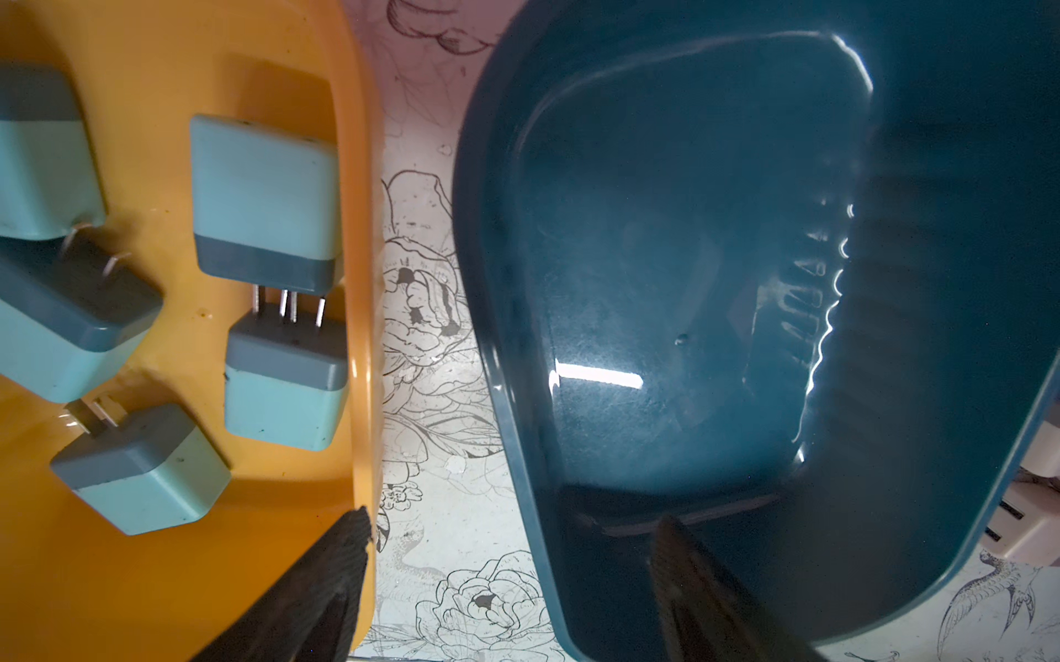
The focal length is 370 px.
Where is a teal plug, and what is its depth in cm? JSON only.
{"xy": [285, 357], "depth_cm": 13.4}
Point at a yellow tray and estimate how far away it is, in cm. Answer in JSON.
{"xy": [101, 594], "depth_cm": 15.8}
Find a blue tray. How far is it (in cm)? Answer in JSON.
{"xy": [756, 191], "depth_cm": 14.7}
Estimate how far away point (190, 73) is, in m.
0.121
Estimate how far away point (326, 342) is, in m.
0.140
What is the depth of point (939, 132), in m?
0.122
